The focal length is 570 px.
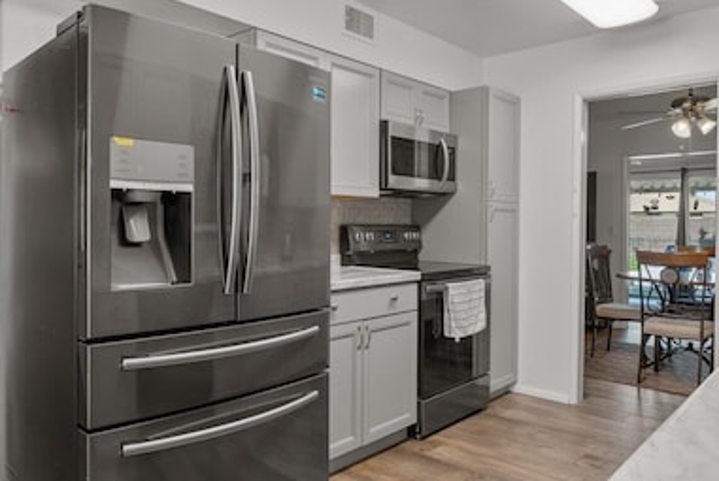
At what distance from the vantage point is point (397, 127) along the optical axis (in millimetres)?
3427

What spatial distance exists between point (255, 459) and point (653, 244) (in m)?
7.66

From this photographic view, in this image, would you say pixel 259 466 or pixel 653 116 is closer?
pixel 259 466

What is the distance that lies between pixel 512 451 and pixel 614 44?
2.60 m

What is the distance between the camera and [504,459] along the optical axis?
2.98 metres

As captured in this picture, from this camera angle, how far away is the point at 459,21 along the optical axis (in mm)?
3528

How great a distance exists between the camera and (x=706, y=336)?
4.08 metres

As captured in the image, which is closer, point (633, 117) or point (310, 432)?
point (310, 432)

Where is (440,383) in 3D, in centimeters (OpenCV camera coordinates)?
(46, 82, 334)

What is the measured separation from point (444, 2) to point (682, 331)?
285 cm

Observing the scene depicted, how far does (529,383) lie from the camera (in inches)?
161

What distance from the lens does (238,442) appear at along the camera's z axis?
1866mm

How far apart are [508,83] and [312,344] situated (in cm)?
284

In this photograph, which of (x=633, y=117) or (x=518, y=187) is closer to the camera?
(x=518, y=187)

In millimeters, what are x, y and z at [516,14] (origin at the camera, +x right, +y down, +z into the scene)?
(928, -1350, 3386)

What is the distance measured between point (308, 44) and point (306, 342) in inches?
62.5

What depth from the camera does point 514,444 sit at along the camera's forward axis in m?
3.19

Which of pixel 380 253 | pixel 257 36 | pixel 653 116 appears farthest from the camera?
pixel 653 116

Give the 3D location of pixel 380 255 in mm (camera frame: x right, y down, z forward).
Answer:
(126, 92, 3608)

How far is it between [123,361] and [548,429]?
8.69ft

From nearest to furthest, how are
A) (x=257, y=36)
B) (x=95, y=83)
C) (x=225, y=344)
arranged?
(x=95, y=83), (x=225, y=344), (x=257, y=36)

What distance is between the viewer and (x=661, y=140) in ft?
24.7

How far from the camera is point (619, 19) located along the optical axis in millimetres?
3208
